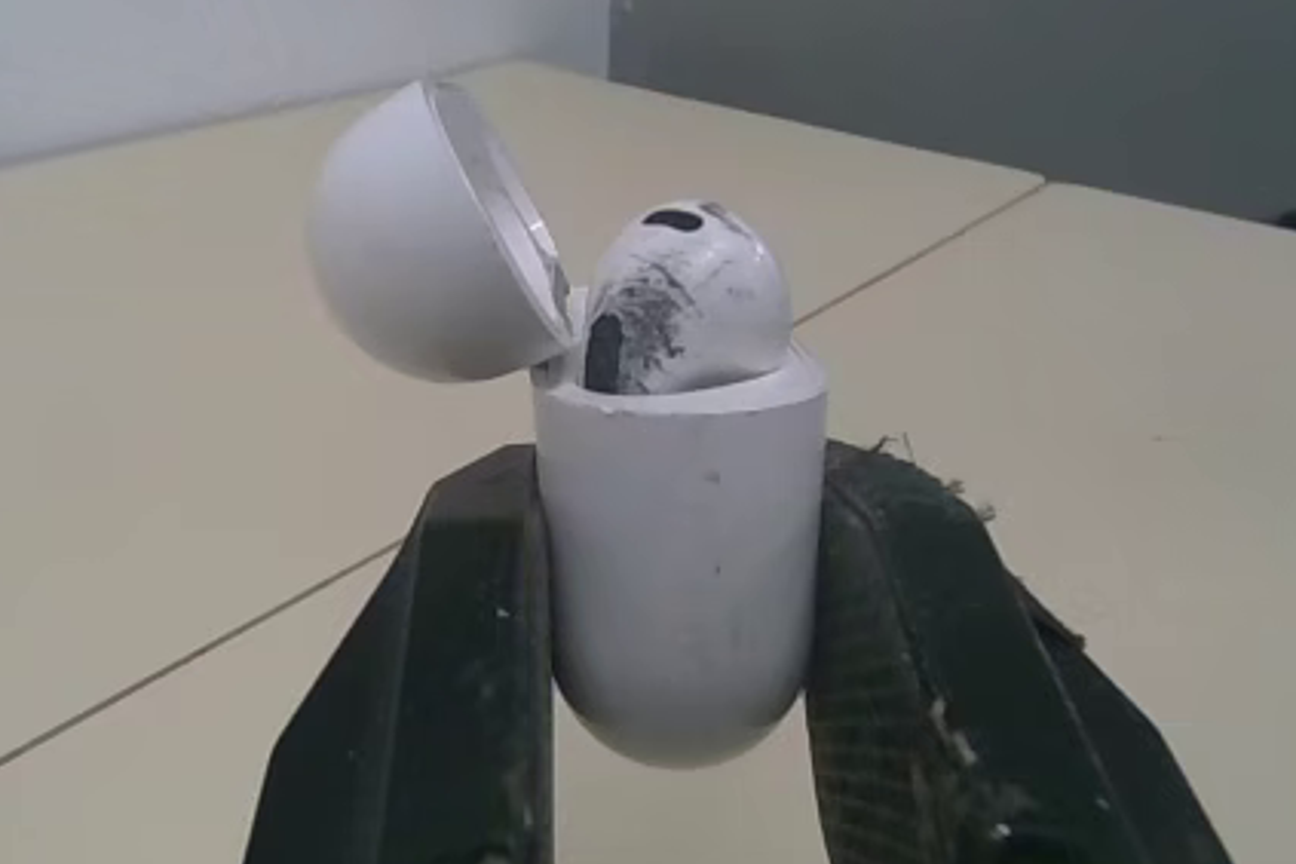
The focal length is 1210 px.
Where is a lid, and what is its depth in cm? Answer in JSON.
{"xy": [439, 277], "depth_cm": 7.5}
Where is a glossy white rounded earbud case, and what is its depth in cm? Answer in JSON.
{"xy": [678, 427], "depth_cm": 7.3}
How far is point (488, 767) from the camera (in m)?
0.061
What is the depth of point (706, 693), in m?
0.078
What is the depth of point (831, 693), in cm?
7.8
